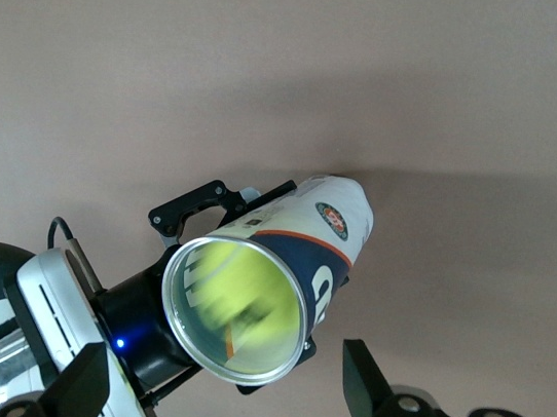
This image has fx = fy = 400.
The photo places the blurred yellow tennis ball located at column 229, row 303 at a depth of 0.213 m.
